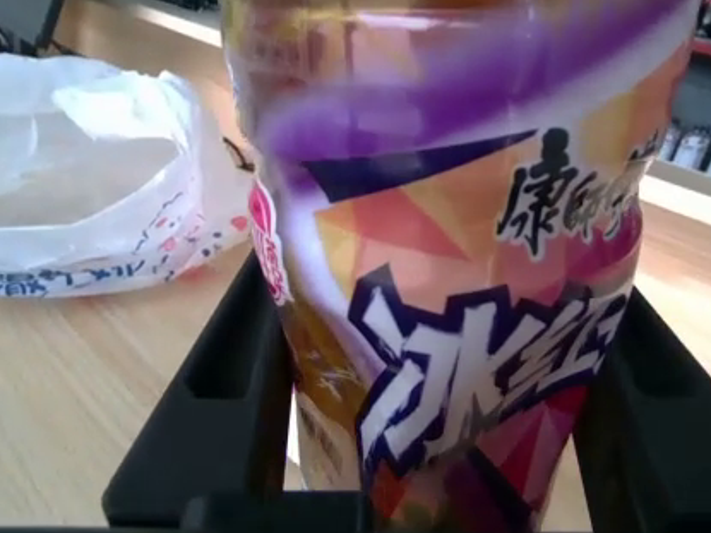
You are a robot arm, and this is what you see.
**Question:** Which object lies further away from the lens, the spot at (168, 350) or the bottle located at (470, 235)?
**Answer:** The spot at (168, 350).

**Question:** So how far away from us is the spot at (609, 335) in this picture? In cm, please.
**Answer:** 8.0 centimetres.

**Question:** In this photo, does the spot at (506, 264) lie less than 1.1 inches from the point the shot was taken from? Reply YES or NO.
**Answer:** NO.

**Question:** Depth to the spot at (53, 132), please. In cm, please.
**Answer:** 50.7 centimetres.

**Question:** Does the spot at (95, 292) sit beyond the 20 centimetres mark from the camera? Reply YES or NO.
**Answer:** YES.

